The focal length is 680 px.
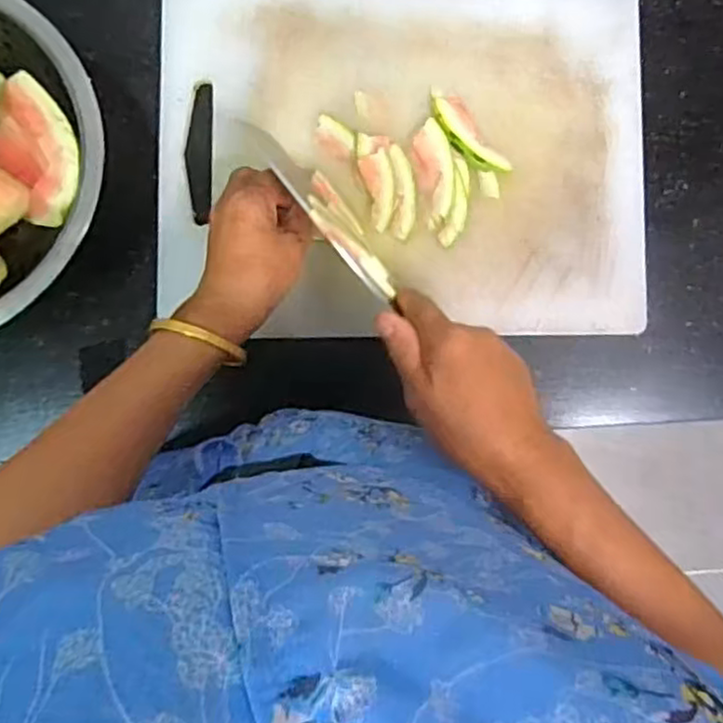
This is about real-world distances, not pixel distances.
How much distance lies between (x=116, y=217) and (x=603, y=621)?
0.488 metres

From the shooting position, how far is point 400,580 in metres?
0.195

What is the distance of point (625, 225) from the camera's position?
0.535 meters

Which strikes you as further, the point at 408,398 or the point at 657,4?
the point at 657,4

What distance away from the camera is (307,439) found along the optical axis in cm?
42.7

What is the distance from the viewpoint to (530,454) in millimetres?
374

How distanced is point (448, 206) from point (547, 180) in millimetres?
87

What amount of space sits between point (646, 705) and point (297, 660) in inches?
3.38

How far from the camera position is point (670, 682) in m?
0.186

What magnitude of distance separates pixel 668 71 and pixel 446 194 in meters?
0.229

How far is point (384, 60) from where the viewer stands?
51.5cm

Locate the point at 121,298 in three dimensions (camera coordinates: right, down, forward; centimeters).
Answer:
(-18.7, -5.7, 56.1)

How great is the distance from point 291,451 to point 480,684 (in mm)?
249

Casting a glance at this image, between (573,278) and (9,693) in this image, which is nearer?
(9,693)

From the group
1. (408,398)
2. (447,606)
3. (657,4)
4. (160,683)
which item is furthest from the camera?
(657,4)

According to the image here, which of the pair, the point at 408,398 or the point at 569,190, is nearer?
the point at 408,398

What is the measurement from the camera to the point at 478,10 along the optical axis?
1.673 feet

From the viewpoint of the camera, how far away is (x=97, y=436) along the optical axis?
1.205ft

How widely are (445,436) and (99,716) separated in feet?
0.829

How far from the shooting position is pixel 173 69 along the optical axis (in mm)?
520

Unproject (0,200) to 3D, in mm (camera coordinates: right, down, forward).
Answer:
(-255, -121, 501)

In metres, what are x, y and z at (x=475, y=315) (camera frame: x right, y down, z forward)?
(0.093, -0.041, 0.537)

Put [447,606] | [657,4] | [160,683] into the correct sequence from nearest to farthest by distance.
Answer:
[160,683]
[447,606]
[657,4]
